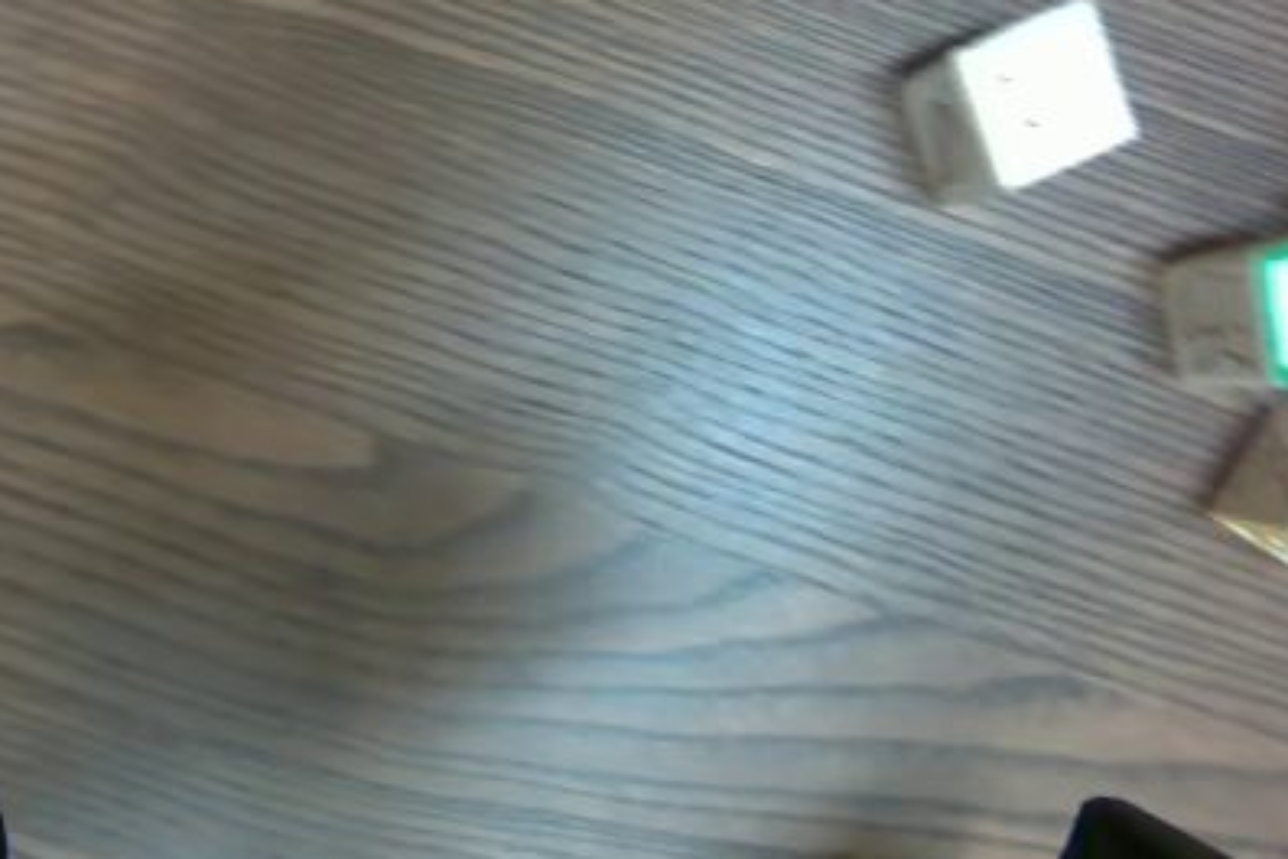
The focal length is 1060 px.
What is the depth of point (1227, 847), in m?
0.270
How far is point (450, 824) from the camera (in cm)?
26.4
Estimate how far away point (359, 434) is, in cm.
25.1
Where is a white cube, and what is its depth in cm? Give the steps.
Pixel: (1019, 102)
Edge pixels: (984, 35), (1041, 180)
Apparent size = √((1041 − 984)² + (180 − 35)²) = 156 px
Real size ≈ 3.2 cm
Depth = focal length × real size / apparent size = 1060 × 3.2 / 156 = 21.7 cm
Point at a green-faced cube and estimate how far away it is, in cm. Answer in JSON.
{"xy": [1283, 310], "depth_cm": 22.2}
